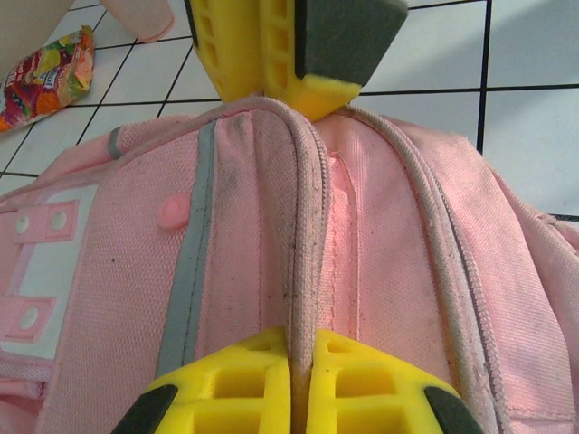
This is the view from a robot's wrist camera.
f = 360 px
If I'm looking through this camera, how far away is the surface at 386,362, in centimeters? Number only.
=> 7.3
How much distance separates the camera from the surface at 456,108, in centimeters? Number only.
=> 26.0
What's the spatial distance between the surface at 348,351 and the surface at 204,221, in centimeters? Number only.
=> 6.6
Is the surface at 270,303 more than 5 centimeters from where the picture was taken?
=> yes
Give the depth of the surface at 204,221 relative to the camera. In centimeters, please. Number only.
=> 12.2
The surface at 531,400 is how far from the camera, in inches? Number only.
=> 4.0
